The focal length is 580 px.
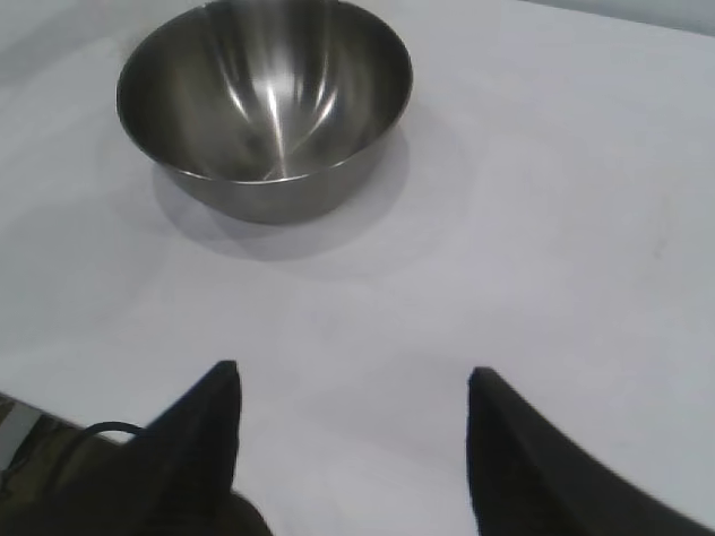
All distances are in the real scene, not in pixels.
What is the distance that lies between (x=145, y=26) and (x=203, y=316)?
1.115 ft

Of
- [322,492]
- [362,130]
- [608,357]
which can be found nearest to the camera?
[322,492]

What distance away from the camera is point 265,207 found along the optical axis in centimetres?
36.8

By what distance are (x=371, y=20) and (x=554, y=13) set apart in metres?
0.238

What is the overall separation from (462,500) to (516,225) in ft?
0.629

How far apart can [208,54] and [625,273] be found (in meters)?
0.339

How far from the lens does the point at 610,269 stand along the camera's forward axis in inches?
15.15

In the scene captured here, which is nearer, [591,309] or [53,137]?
[591,309]

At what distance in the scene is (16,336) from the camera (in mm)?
364

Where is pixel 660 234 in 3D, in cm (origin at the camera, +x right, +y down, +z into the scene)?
(20.8, -2.3, 40.1)

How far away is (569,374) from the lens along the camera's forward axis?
342 mm

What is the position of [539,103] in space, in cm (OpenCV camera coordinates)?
(15.2, -13.8, 48.4)

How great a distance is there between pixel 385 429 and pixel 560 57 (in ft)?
1.247

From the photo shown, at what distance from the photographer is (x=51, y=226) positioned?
1.362 ft

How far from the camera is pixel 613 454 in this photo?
315 millimetres

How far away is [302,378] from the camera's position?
344mm

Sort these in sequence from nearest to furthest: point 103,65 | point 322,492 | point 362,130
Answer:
point 322,492 < point 362,130 < point 103,65

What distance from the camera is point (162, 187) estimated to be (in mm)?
436

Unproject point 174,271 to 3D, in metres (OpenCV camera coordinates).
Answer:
(-0.122, 0.003, 0.390)

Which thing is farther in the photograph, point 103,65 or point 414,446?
point 103,65

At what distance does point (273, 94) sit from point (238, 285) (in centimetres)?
17.6

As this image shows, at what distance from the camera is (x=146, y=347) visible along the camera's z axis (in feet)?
1.174

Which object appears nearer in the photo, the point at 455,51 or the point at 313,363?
the point at 313,363
